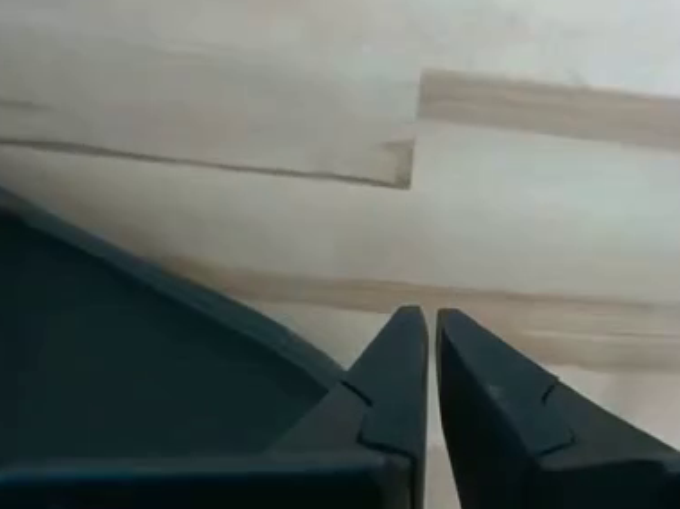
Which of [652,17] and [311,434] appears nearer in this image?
[311,434]

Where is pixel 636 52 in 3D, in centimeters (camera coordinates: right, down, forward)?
(10.8, -7.3, 20.0)

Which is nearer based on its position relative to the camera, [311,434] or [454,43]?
[311,434]

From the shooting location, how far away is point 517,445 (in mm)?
60

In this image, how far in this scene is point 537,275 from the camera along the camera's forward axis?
0.666 feet

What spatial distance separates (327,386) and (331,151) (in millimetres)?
81

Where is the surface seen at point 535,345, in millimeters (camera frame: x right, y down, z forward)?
(70, 32, 203)

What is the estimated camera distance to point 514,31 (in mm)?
203

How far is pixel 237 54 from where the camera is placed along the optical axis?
20.9cm

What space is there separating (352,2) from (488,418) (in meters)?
0.176

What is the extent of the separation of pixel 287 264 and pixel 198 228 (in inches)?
1.34

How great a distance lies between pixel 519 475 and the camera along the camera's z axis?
60mm

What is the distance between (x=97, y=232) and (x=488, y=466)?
17.8 centimetres

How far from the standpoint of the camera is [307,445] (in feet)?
0.201

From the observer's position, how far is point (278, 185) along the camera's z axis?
20.8cm

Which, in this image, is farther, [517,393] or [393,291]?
[393,291]

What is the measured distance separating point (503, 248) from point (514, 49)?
7.2 cm

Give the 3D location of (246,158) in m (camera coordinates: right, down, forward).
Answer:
(-0.032, -0.034, 0.209)

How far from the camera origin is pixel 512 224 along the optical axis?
0.203 meters

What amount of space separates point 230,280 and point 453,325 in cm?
12.8

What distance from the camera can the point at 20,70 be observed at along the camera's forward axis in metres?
0.214
